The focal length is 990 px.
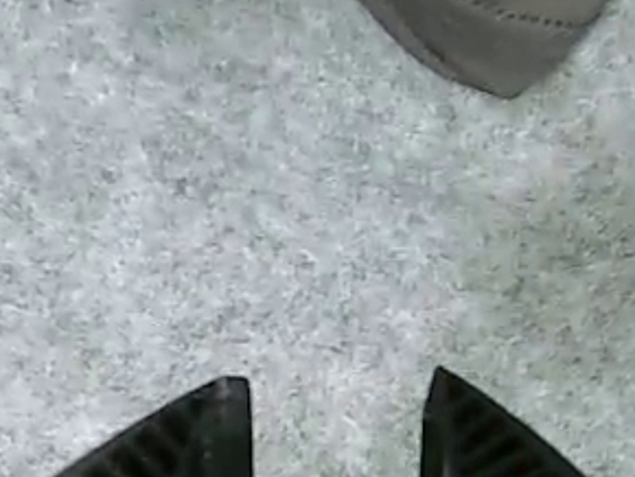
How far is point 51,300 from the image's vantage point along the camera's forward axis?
0.19m

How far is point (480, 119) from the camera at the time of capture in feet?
0.58

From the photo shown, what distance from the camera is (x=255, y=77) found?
0.17 meters

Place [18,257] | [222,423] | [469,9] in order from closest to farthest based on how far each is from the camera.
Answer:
[222,423]
[469,9]
[18,257]

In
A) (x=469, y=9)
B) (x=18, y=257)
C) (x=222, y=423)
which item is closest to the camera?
(x=222, y=423)

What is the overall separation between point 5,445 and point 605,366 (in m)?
0.12

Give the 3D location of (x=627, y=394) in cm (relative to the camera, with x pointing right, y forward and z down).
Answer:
(5.9, 19.3, 3.0)

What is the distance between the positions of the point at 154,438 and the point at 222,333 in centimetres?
7.5

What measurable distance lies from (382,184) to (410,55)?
2.4 centimetres

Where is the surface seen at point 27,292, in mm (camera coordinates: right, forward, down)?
(-55, 188, 10)

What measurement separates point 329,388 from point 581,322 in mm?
49

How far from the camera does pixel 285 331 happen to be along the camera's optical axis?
189mm

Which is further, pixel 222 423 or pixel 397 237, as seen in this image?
pixel 397 237

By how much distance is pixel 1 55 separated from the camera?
173 mm

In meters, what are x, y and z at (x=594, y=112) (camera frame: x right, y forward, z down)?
(0.048, 0.175, -0.022)

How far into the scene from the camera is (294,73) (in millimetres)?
173

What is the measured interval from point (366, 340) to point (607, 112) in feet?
0.20

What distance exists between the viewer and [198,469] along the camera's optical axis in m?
0.11

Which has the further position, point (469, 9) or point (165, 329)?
point (165, 329)

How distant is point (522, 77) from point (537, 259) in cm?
3.4

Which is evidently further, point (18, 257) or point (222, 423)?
point (18, 257)

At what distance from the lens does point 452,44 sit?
0.17m

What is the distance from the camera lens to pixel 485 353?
0.620 ft
